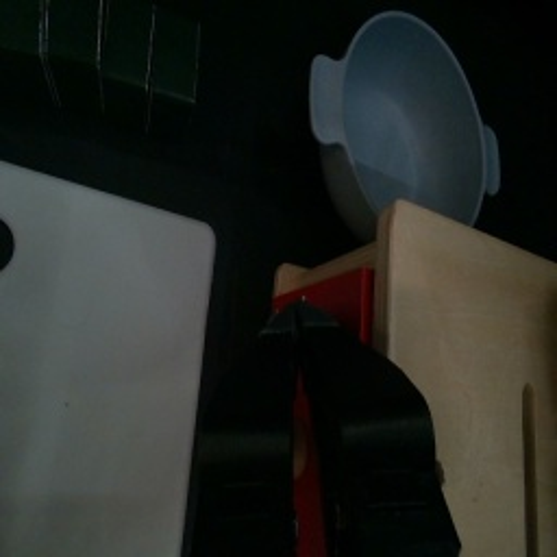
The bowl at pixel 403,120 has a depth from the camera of 270 millimeters.
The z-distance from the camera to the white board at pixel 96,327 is 181 millimeters.
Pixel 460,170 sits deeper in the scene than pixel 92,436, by 78 millimeters.
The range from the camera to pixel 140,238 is 194 millimeters.
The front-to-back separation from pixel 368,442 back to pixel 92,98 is 109 millimeters.
